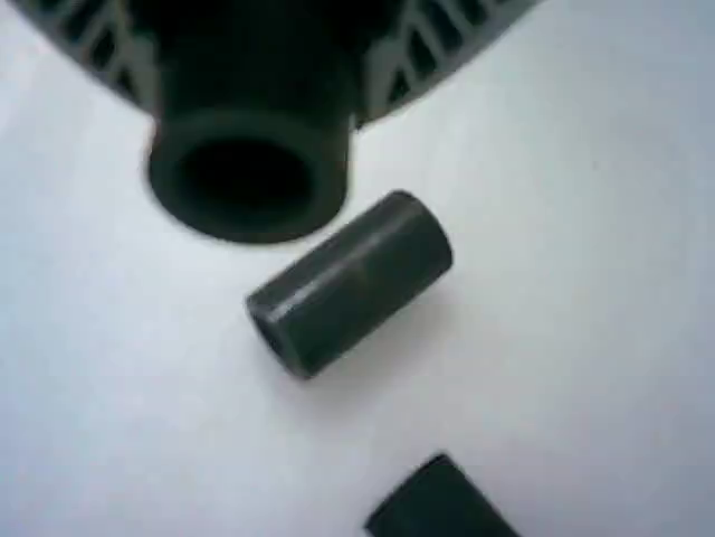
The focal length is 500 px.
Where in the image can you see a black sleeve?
(355,285)

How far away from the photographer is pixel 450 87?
7.71 inches
